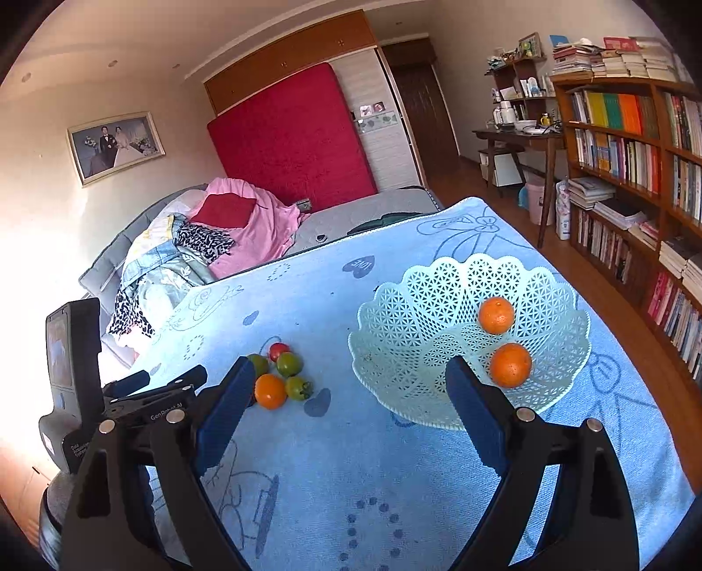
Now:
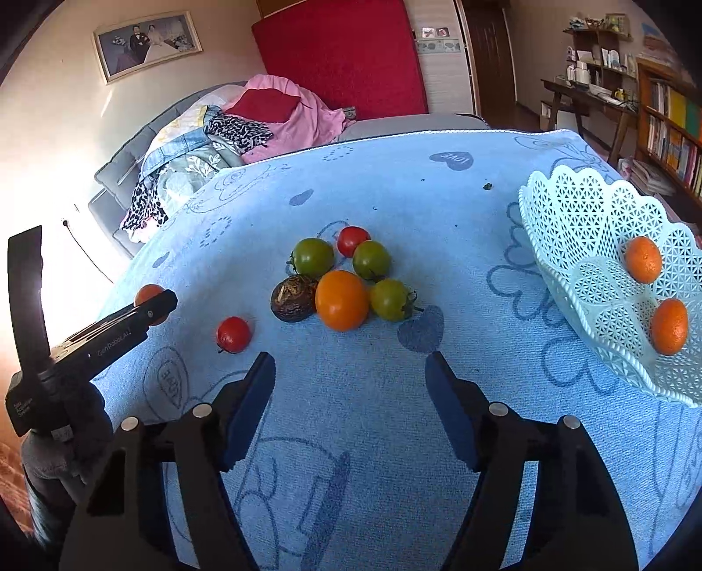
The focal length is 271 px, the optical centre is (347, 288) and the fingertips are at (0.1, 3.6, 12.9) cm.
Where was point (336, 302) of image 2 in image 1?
[266, 393]
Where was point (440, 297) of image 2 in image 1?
[330, 381]
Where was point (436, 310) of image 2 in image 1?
[326, 391]
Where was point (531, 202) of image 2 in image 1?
[378, 309]
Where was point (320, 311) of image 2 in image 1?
[258, 400]
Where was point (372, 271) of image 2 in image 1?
[290, 371]
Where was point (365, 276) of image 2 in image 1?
[286, 374]
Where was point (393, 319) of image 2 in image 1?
[300, 399]
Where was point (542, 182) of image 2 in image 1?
[391, 289]
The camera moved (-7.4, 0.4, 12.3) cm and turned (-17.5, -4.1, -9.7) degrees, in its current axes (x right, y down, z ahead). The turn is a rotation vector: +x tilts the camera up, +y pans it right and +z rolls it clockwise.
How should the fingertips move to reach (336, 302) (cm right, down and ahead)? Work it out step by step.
In image 1: (266, 393)
Lens distortion: too large to triangulate
Depth ~ 17.0 cm
Right of the camera = (x - centre x) * depth / focal length = (336 - 347) * 17.0 / 271 = -0.7 cm
Down from the camera = (y - centre y) * depth / focal length = (302 - 288) * 17.0 / 271 = 0.9 cm
From the fingertips = (right, down, depth) - fingertips = (-0.7, 0.9, 17.0) - (0.1, 3.6, 12.9) = (-0.8, -2.7, 4.1) cm
Is that point where the fingertips would close? no
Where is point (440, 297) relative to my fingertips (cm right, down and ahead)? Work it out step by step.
In image 1: (330, 381)
Lens distortion: too large to triangulate
Depth ~ 18.4 cm
Right of the camera ~ 6.6 cm
Down from the camera ~ 0.6 cm
From the fingertips = (right, down, depth) - fingertips = (6.6, 0.6, 18.4) - (0.1, 3.6, 12.9) = (6.5, -3.0, 5.5) cm
Is that point where the fingertips would close? no
